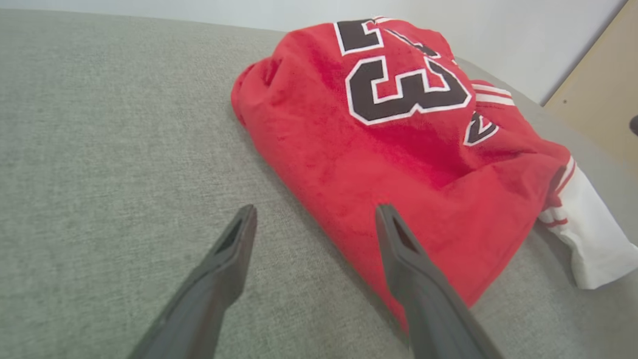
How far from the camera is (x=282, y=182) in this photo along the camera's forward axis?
0.17 meters

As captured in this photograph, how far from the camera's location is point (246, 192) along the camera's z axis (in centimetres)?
15.2

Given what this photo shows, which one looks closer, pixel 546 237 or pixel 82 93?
pixel 82 93

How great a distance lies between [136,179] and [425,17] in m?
0.73

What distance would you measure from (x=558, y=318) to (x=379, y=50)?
202 millimetres

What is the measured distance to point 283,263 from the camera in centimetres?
13.2

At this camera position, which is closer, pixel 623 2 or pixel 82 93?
pixel 82 93

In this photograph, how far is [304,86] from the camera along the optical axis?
18.2 cm

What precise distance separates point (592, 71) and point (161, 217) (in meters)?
1.46

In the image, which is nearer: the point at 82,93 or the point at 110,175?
the point at 110,175

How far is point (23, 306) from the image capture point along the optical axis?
0.09 metres

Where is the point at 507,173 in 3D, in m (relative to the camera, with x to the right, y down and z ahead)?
(0.118, -0.004, 0.184)

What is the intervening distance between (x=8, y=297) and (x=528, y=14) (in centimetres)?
111.3

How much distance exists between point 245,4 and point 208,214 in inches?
18.93

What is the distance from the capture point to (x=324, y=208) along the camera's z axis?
15.1 cm

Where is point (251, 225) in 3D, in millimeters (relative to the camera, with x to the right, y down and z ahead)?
(-23, 16, 99)

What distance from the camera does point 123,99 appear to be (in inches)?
6.78

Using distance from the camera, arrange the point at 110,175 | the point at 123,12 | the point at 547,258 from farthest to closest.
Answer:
the point at 123,12 → the point at 547,258 → the point at 110,175

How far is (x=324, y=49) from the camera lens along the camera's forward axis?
0.639 feet

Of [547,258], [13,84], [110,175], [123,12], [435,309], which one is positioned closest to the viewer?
[435,309]

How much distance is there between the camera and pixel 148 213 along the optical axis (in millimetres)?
126

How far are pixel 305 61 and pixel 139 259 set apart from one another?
0.479 ft

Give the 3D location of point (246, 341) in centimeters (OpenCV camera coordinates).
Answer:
(-2.8, 6.2, 10.5)
